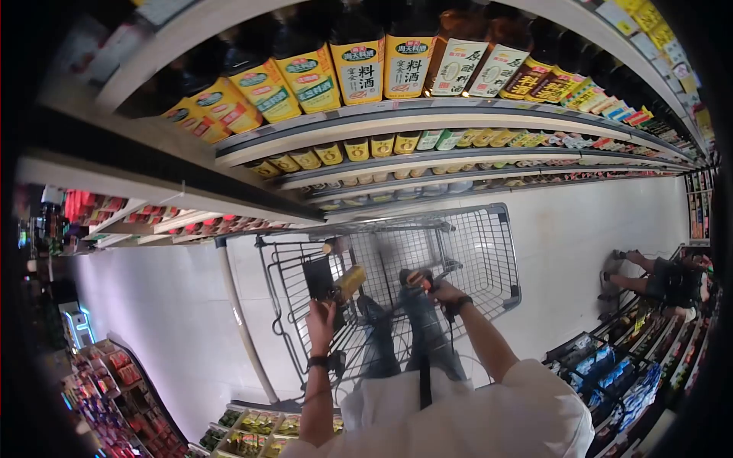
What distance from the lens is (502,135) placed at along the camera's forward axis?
55.0 cm

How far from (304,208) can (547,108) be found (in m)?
1.138

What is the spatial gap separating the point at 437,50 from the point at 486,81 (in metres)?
0.115

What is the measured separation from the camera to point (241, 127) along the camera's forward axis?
33.8 cm

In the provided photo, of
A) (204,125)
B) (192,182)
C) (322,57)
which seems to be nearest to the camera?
(322,57)

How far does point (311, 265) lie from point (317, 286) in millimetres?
71

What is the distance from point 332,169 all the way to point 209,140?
38.7 cm

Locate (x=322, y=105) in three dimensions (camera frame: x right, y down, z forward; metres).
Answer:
(-0.078, -0.194, 0.331)

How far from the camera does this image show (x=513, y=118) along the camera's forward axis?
0.421 meters

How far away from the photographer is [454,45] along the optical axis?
220 mm

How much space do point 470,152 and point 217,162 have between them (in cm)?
70.7

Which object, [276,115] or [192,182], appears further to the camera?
[192,182]

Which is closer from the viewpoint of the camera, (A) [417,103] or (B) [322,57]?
(B) [322,57]

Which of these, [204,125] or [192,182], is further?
[192,182]

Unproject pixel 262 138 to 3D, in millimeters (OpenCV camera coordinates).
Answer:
(-196, -163, 373)

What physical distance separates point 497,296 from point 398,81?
0.816 metres

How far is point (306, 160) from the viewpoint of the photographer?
0.583m

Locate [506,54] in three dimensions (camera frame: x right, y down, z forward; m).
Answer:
(0.192, -0.246, 0.222)

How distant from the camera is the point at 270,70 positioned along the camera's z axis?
22.4cm

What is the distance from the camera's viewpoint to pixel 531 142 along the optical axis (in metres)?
0.599

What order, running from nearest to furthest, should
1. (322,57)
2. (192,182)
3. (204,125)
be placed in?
(322,57) < (204,125) < (192,182)

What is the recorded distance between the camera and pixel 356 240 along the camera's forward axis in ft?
3.297

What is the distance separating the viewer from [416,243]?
5.522ft
